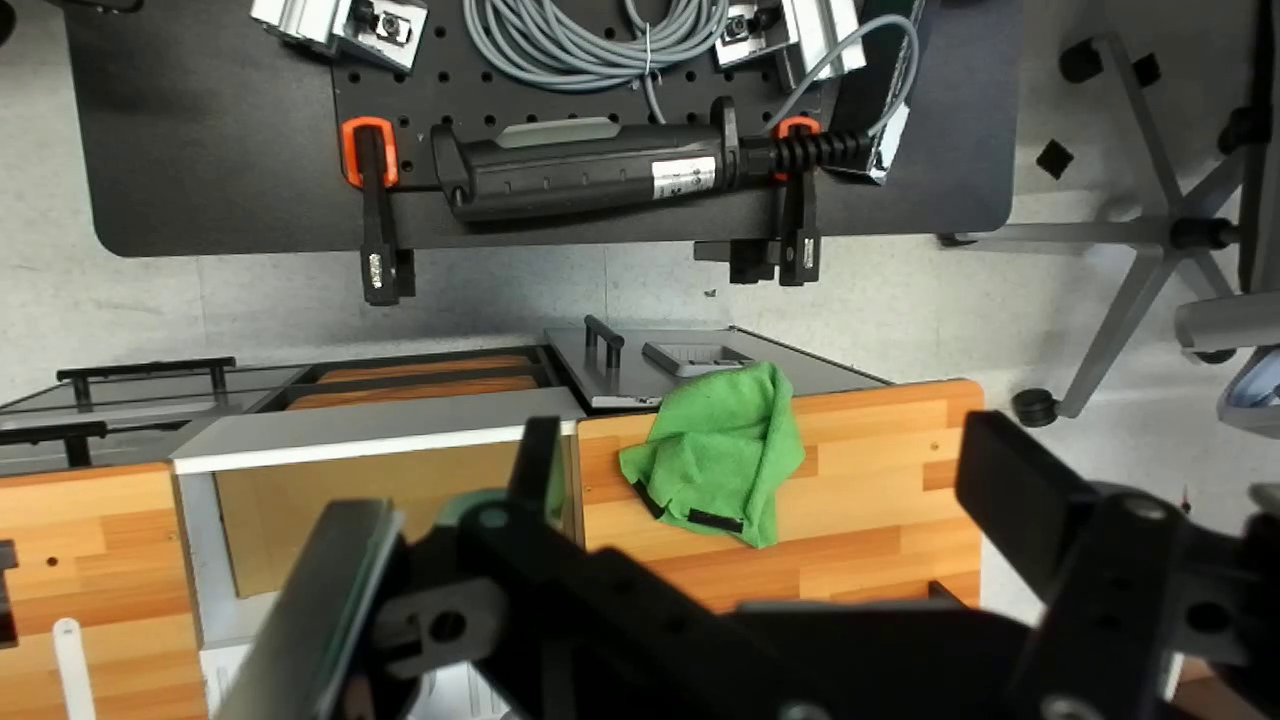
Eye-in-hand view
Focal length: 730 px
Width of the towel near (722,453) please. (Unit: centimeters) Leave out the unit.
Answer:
13.1
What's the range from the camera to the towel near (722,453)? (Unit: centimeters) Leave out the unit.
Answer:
63.4
